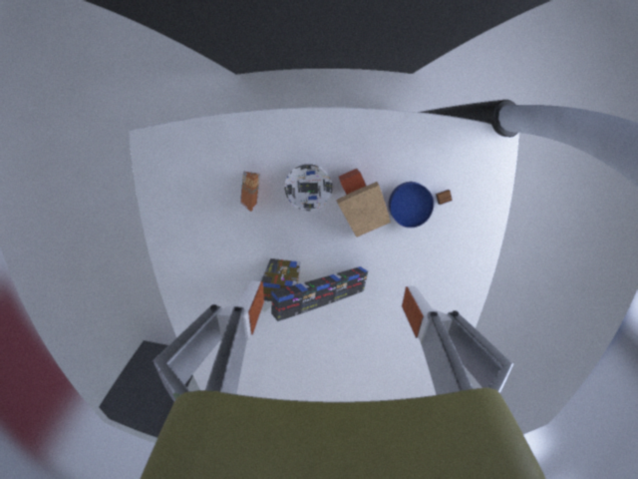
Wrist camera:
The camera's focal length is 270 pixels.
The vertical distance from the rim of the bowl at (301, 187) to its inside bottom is 2.3 centimetres.
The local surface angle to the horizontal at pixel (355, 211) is 34 degrees.
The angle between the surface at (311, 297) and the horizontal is 38 degrees.
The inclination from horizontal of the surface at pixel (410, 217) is 0 degrees.
